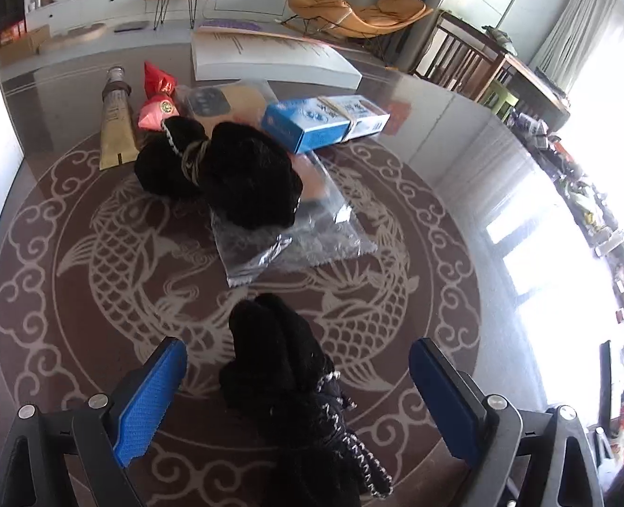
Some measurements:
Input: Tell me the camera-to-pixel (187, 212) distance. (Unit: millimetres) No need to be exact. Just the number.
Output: 170
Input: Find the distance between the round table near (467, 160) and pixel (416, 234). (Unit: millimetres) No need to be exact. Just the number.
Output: 203
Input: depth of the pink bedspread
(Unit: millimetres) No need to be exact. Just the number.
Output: not in the image
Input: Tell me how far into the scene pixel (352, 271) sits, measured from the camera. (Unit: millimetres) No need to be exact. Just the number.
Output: 184
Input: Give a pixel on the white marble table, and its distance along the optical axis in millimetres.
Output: can't see any white marble table
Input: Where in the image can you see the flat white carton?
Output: (270, 57)
